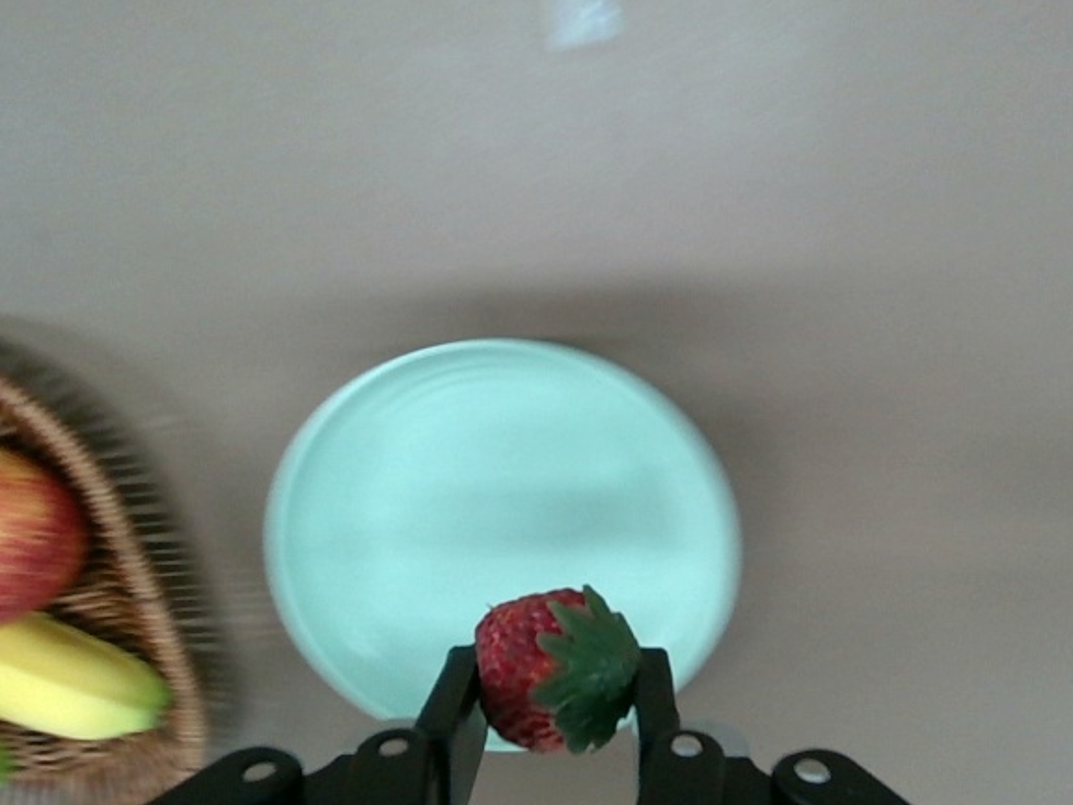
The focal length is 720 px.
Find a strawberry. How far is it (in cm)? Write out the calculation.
Position in the image: (556, 654)
Edges: (480, 679), (638, 663)
Size in the image = √((638 - 480)² + (679 - 663)²) = 159 px
True size ≈ 3.2 cm
Depth = focal length × true size / size in the image = 720 × 3.2 / 159 = 14.5 cm
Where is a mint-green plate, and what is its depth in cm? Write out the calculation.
Position in the image: (477, 474)
Edges: (267, 548), (730, 496)
Size in the image = √((730 - 267)² + (548 - 496)²) = 466 px
True size ≈ 19.7 cm
Depth = focal length × true size / size in the image = 720 × 19.7 / 466 = 30.4 cm
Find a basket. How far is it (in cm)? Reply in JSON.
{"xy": [135, 595], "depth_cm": 32.2}
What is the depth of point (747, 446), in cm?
32.2
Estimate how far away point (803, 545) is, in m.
0.337
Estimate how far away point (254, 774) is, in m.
0.106
